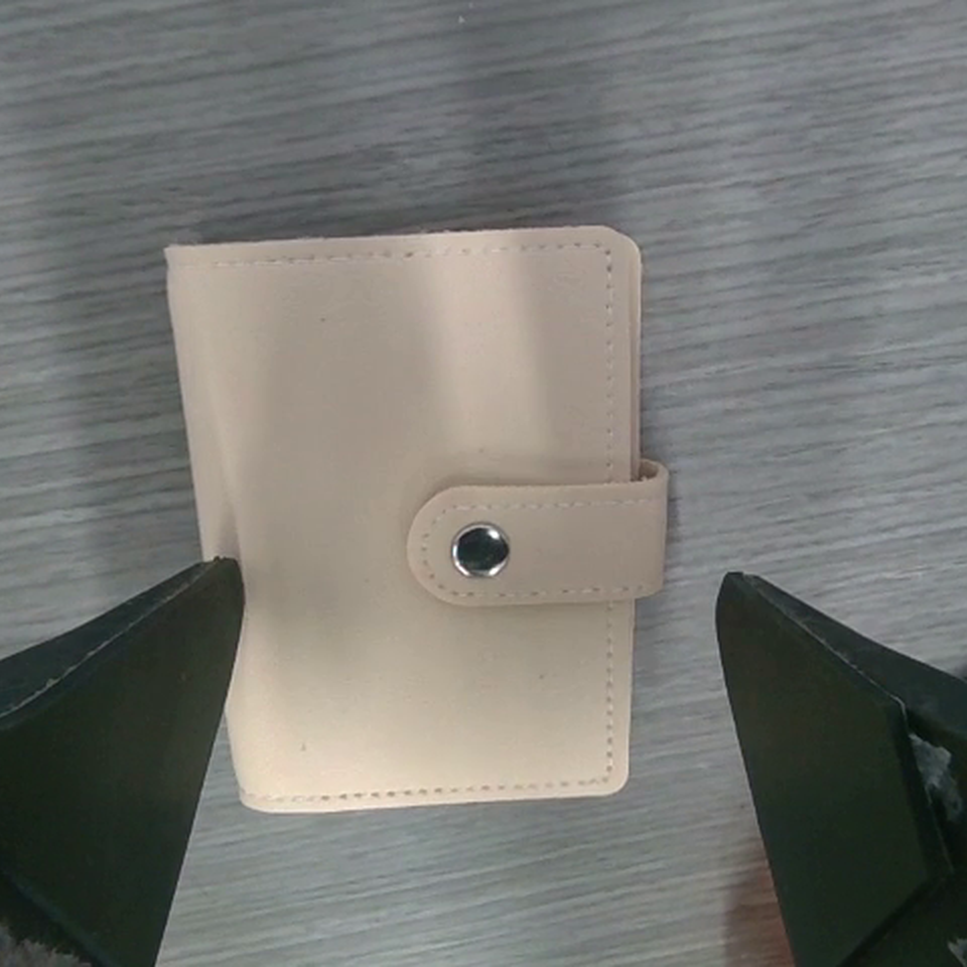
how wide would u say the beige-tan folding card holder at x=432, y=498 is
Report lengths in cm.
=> Maybe 8.0 cm.
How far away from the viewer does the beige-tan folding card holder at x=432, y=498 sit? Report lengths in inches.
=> It's about 5.8 in away.
